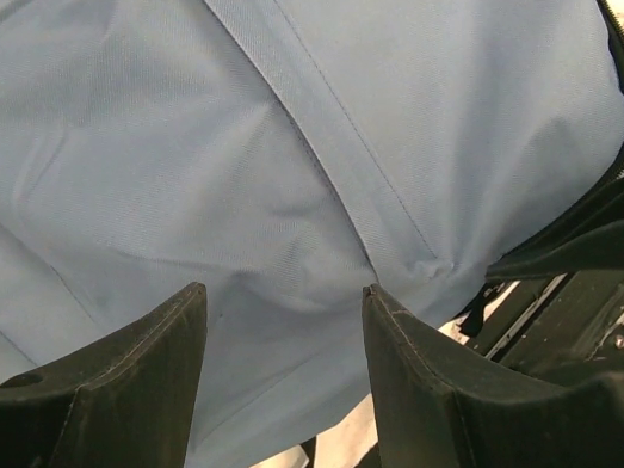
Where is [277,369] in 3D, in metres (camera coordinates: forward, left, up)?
(0.253, 0.019, -0.074)

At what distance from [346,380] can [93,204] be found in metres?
0.17

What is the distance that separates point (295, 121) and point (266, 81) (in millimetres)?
21

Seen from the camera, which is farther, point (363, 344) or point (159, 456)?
point (363, 344)

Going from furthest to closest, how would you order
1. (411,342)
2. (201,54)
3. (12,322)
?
1. (12,322)
2. (201,54)
3. (411,342)

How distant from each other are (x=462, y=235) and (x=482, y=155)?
4.6cm

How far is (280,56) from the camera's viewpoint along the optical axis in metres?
0.21

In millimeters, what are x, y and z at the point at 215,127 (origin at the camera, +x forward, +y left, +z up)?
(204, 42, 47)

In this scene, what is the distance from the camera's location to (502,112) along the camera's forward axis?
25.7cm

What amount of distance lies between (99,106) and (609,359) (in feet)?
1.49

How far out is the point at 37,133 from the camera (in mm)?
211

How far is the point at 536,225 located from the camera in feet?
0.90

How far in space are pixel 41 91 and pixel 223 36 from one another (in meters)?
0.09

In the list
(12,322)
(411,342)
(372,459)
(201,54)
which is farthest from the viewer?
(372,459)

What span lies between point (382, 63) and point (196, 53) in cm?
10.4

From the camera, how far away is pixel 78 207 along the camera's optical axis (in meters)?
0.21

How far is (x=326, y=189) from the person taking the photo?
0.21 meters

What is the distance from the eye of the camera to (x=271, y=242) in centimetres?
20.9

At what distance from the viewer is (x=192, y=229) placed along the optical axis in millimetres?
205

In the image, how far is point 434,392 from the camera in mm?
72

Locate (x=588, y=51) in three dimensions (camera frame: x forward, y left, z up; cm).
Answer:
(24.9, -14.7, 9.7)

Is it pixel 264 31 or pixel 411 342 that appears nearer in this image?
pixel 411 342

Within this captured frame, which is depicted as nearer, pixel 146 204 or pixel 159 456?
pixel 159 456
